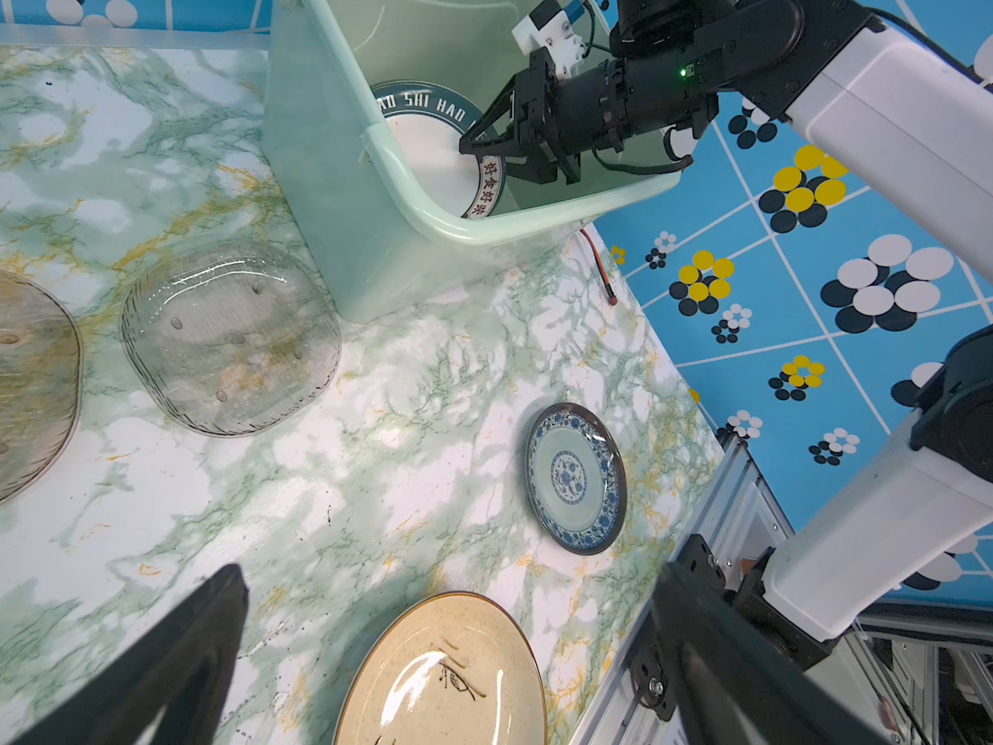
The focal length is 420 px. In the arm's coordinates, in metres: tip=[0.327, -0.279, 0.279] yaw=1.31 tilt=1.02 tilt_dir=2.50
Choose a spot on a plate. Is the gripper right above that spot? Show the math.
Plate: at (573, 456)
Spot straight below the gripper: (255, 569)
Offset right in the image ≈ 0.331 m
Offset up in the image ≈ 0.108 m
Image right, in the arm's axes = (cos(yaw), sin(yaw)) = (cos(1.31), sin(1.31)) = (0.258, 0.966)
Image up, in the arm's axes = (-sin(yaw), cos(yaw)) = (-0.966, 0.258)
Move = offset right × image right + offset up × image up = 0.331 × (0.258, 0.966) + 0.108 × (-0.966, 0.258) = (-0.019, 0.348) m
Target = tip + move = (0.327, -0.279) + (-0.019, 0.348) = (0.308, 0.069) m
Distance to move = √((-0.019)² + 0.348²) = 0.349 m
Lined up (within 0.02 m)? 0.349 ≥ 0.02, so no
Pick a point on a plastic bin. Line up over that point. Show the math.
Plastic bin: at (395, 249)
Spot straight below the gripper: (255, 569)
Offset right in the image ≈ 0.034 m
Offset up in the image ≈ 0.181 m
Image right, in the arm's axes = (cos(yaw), sin(yaw)) = (cos(1.31), sin(1.31)) = (0.258, 0.966)
Image up, in the arm's axes = (-sin(yaw), cos(yaw)) = (-0.966, 0.258)
Move = offset right × image right + offset up × image up = 0.034 × (0.258, 0.966) + 0.181 × (-0.966, 0.258) = (-0.166, 0.080) m
Target = tip + move = (0.327, -0.279) + (-0.166, 0.080) = (0.161, -0.199) m
Distance to move = √((-0.166)² + 0.080²) = 0.184 m
Lined up before moving (within 0.02 m)? 0.184 ≥ 0.02, so no
